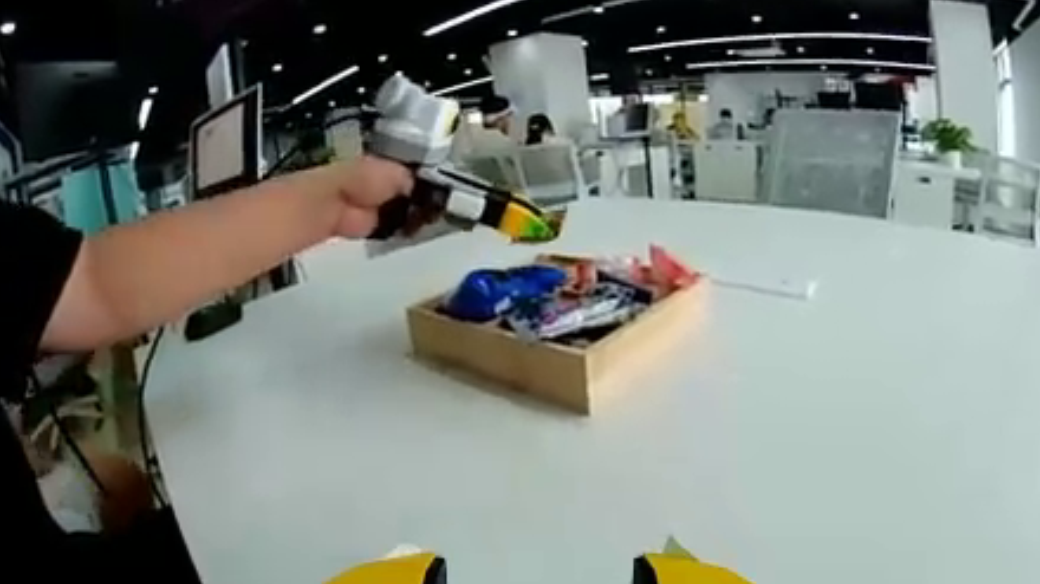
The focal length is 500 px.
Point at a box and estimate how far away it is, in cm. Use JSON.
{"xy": [573, 379], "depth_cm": 32.9}
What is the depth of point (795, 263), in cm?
60.7
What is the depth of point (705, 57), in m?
5.010
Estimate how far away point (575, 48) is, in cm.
518.3
